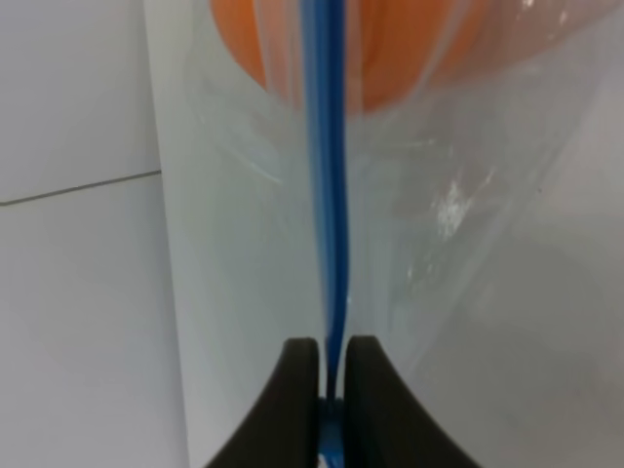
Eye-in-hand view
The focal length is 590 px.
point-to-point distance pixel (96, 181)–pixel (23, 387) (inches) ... 8.1
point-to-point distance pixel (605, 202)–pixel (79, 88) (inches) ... 16.2
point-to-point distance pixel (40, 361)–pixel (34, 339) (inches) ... 0.9
